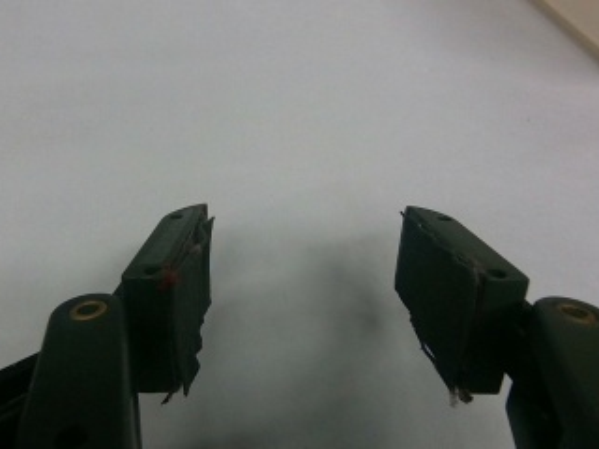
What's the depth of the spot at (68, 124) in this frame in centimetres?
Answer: 14.9cm
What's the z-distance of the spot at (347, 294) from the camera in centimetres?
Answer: 12.2cm
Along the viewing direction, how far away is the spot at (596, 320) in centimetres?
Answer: 6.7cm
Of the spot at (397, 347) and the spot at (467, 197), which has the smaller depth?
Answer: the spot at (397, 347)
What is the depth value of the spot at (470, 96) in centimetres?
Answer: 17.7cm
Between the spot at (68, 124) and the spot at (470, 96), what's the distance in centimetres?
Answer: 16.4cm
